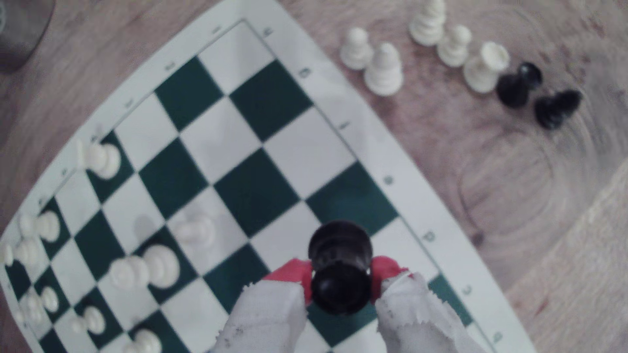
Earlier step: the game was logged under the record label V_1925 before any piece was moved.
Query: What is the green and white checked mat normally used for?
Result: It is normally used for playing chess.
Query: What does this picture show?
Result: A gripper with red tips holds a black chess piece over a green and white chessboard, with other chess pieces on the board and on the wooden surface beside it.
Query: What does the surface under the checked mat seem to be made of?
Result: It seems to be made of wood.
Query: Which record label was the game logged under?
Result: The game was logged under the record label V_1925.
Query: What's the distance to the board at pixel <238, 135> from the camera position (inches)?
Result: 8.9 in
Query: Depth reading at point <270, 246> (inches)?
Result: 8.6 in
Query: distance from camera to point <127, 85> (inches)?
Result: 9.2 in
